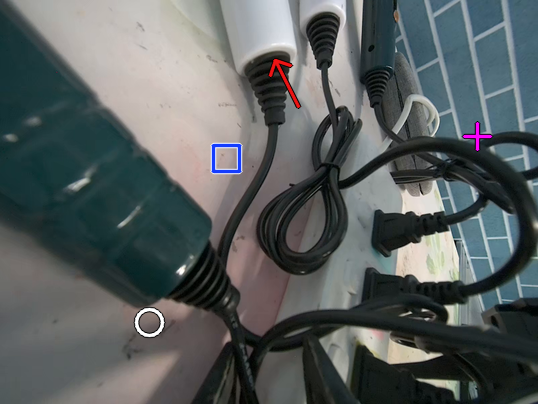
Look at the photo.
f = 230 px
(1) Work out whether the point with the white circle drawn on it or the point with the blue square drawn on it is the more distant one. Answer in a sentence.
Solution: The point with the blue square drawn on it is the farther one.
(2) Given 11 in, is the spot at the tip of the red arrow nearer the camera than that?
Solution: Yes
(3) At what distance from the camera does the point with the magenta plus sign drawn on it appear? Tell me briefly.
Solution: Estimated at 16.6 in.
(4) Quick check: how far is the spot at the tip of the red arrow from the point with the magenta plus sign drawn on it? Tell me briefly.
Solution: Looks like 19.6 in.
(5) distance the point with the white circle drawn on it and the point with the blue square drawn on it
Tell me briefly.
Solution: 2.7 in
